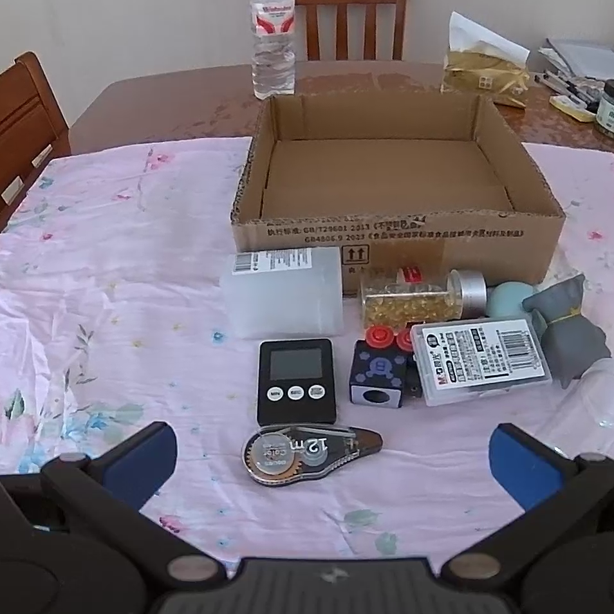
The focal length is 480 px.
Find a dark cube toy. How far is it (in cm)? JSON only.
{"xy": [380, 374], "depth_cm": 30.3}
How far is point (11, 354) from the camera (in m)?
0.336
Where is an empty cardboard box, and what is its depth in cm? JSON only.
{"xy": [398, 226], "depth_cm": 33.2}
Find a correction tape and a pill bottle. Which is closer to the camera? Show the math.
Correction tape: pixel (307, 454), depth: about 28.4 cm
Pill bottle: pixel (420, 293), depth: about 33.2 cm
Comparison: 28.4 < 33.2
Closer: correction tape
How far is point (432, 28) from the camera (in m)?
1.254
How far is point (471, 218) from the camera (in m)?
0.328
